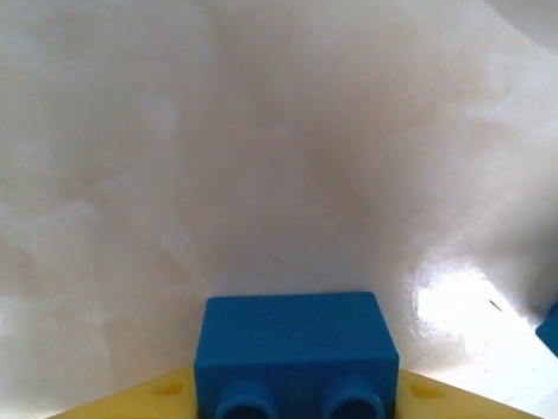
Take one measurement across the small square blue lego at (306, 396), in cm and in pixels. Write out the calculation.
Actual size ≈ 3.1 cm
Endpoints: (198, 396), (395, 396)
Size in the image = 395 - 198 = 197 px
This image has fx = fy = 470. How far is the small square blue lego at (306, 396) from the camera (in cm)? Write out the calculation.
Distance = focal length × actual size / size in the image = 470 × 3.1 / 197 = 7.4 cm
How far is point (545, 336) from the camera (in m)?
0.09
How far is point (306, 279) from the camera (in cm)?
8.6
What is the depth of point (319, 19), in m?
0.07
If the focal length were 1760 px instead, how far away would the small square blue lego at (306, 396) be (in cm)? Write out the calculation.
Distance = focal length × actual size / size in the image = 1760 × 3.1 / 197 = 27.7 cm
